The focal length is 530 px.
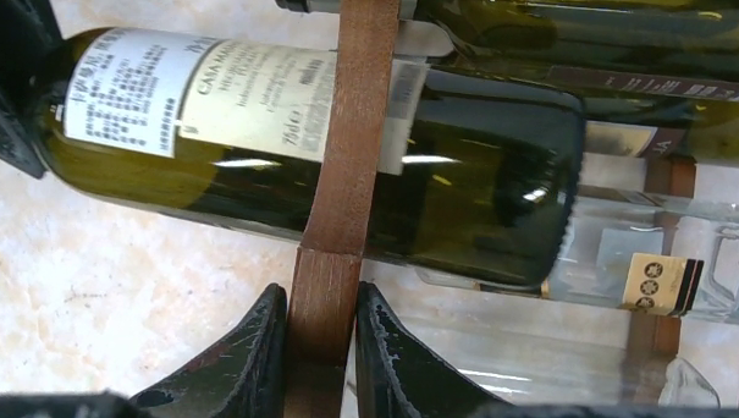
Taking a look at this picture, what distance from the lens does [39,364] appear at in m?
0.369

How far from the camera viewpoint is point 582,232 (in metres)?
0.327

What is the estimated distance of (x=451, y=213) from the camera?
6.66 inches

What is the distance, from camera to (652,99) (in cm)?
29.0

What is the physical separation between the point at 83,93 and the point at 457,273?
0.147 meters

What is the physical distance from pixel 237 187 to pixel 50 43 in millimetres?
126

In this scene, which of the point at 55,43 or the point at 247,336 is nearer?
the point at 247,336

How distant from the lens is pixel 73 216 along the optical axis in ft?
1.254

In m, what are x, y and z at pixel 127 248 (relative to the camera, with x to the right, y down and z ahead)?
(-0.180, 0.029, 0.380)

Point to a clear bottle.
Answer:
[627, 254]

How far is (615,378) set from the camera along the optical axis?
37.7 centimetres

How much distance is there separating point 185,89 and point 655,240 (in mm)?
283

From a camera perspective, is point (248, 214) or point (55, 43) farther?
point (55, 43)

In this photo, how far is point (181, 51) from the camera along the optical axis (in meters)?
0.186

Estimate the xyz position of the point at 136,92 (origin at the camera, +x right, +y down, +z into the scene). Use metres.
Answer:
(-0.081, -0.040, 0.179)

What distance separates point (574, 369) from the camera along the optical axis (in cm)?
37.7

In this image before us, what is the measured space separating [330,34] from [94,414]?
39.6 centimetres

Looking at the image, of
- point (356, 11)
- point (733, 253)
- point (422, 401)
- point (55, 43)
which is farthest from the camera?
point (733, 253)
